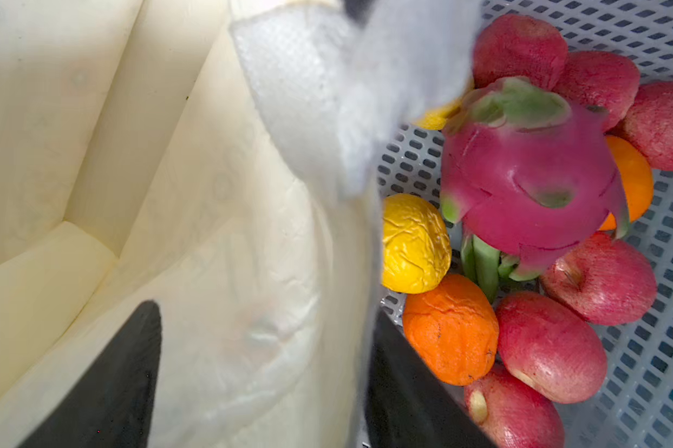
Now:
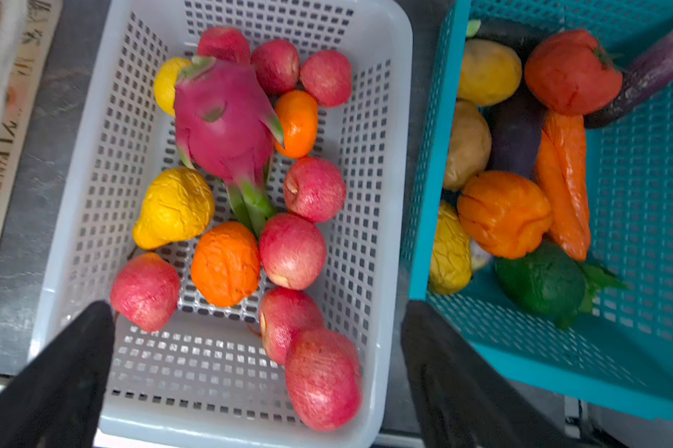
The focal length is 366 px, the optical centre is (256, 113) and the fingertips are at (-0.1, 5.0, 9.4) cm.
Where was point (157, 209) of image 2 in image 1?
[397, 261]
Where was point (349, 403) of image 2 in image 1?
out of view
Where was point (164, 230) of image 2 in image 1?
[399, 284]
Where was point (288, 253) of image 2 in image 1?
[552, 358]
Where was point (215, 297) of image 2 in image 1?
[438, 372]
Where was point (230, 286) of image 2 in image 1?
[461, 367]
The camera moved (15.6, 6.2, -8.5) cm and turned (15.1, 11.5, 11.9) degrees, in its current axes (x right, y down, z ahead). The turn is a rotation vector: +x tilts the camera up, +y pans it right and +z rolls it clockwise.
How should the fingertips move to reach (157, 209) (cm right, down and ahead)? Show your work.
Match in image 1: (397, 261)
Lens distortion: small
Without the rotation = (397, 261) rotated by (-15.1, -11.5, -11.9) degrees = (371, 344)
Parallax in x = 371 - 157 = 214 px
Pixels from centre = 371 - 256 = 115 px
Depth = (focal length * move right - pixels from centre * move ahead) / parallax = (366 * 15.6 - 115 * (-8.5)) / 214 = (5709.6 - (-977.5)) / 214 = 6687.1 / 214 = 31.2 cm
Right of the camera: about -8.5 cm
Down from the camera: about 7.7 cm
Offset = (right, down, depth) - fingertips = (-8.5, 7.7, 31.2) - (-0.1, 5.0, 9.4) = (-8.4, 2.7, 21.8) cm
Between the fingers? no
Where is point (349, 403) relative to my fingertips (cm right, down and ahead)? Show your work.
Match in image 1: out of view, so can't triangulate
Depth by eye: about 25.5 cm
Right of the camera: about 6.5 cm
Down from the camera: about 19.0 cm
Offset = (right, down, depth) - fingertips = (6.5, 19.0, 25.5) - (-0.1, 5.0, 9.4) = (6.6, 14.0, 16.1) cm
Between the fingers? no
